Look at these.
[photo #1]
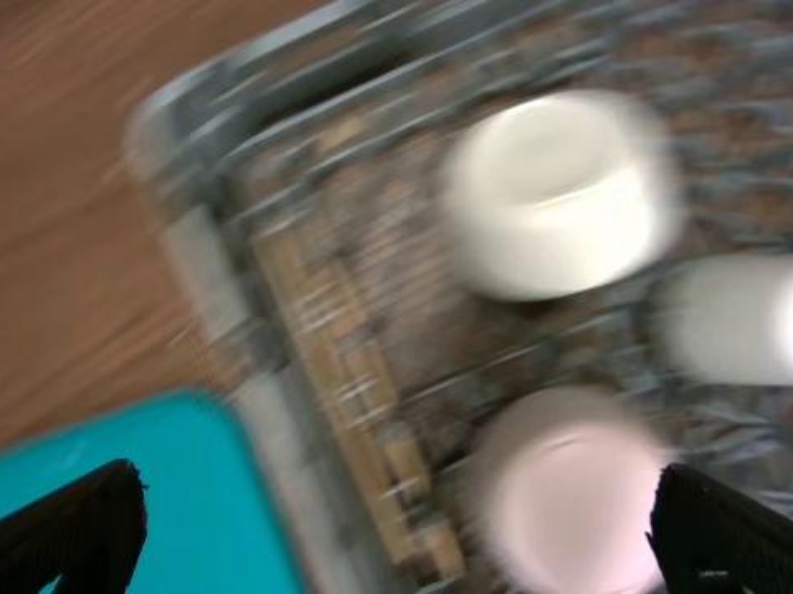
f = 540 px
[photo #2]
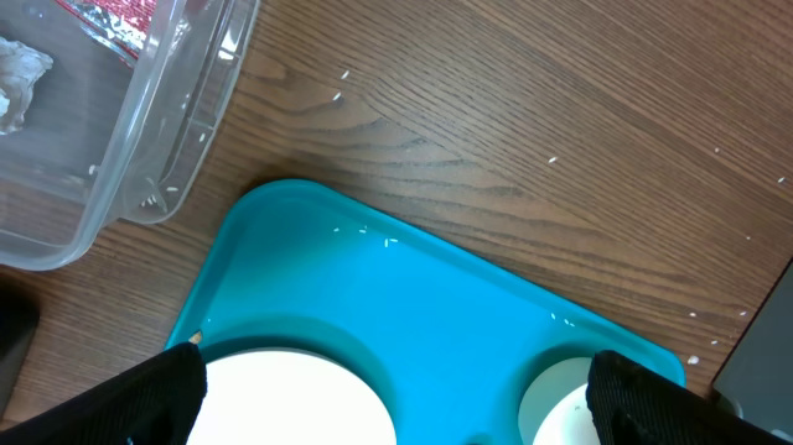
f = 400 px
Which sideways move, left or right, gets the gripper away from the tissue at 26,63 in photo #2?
Right
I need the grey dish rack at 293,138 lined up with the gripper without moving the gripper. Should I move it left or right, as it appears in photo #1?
Right
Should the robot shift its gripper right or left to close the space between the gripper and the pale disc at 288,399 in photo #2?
Left
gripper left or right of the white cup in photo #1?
Left
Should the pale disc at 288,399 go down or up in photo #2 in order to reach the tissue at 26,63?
Up
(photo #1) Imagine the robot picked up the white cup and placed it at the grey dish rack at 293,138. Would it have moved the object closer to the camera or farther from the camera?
Farther
